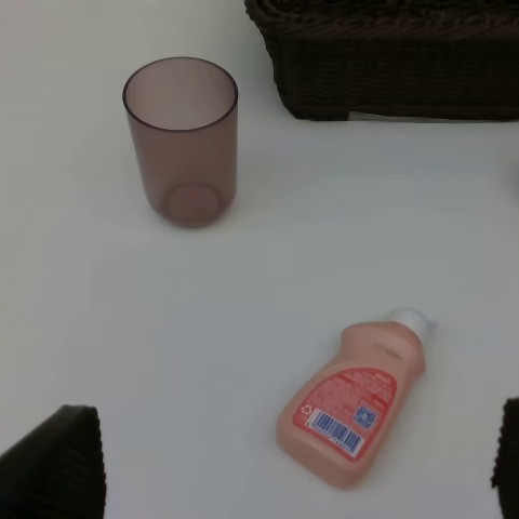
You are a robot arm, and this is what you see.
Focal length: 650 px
Which horizontal direction in the frame leads the pink white-capped bottle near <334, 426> to the dark brown basket near <497, 60>?

Right

Taking the mauve cup as the fixed target, in which direction, right or left, must the dark brown basket near <497, 60> travel within the frame?

Left

Is the pink white-capped bottle wider than 30 mm in width? (Y/N)

Y

